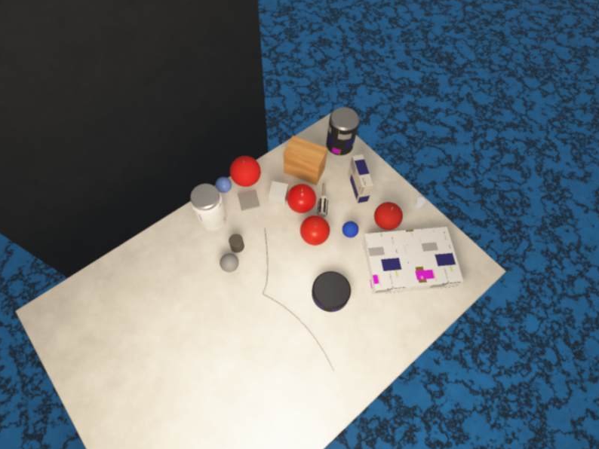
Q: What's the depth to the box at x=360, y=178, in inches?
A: 37
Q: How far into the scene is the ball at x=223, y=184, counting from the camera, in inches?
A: 38
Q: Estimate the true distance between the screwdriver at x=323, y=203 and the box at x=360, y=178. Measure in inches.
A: 4
